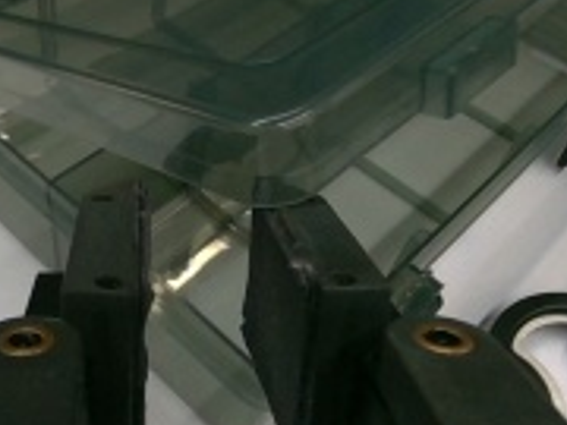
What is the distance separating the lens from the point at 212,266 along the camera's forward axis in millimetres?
185

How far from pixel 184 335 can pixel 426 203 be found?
11.3cm

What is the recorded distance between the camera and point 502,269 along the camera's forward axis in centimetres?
20.5

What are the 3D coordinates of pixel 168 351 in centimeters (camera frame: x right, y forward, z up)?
(-2.7, 15.6, -3.2)

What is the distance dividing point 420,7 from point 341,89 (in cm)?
2.6

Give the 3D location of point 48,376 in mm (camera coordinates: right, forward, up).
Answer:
(-23, 64, -16)

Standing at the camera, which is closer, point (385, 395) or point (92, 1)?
point (385, 395)

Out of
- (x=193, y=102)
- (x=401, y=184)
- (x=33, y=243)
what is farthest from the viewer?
(x=401, y=184)

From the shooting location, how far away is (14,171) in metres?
0.14

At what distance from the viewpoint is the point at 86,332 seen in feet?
0.25

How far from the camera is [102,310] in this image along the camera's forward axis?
76mm

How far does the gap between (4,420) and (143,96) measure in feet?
0.17

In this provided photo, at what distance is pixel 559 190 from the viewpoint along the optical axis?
0.23 m

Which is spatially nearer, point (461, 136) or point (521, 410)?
point (521, 410)

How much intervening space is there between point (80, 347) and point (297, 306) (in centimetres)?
2.7

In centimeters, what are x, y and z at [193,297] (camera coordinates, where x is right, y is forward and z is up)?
(-2.4, 17.7, -2.2)

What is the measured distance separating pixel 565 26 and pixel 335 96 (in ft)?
0.63

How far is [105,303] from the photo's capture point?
7.6 cm

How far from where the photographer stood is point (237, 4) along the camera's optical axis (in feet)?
0.84

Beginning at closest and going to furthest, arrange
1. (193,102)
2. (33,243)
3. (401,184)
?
1. (193,102)
2. (33,243)
3. (401,184)

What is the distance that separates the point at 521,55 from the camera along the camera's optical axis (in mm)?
269
